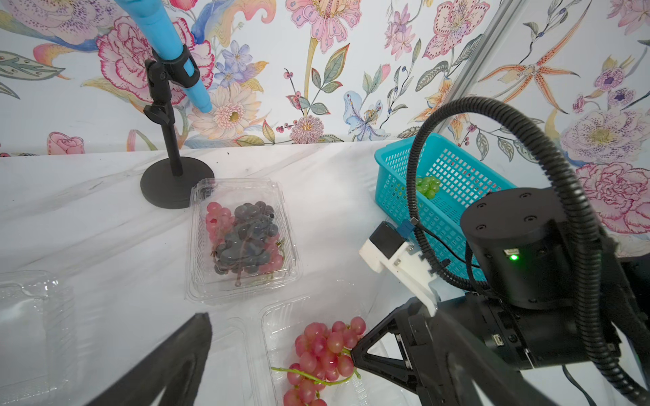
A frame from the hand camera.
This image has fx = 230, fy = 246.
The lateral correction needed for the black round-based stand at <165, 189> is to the left.
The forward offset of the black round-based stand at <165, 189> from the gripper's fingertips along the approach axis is twenty-seven centimetres.
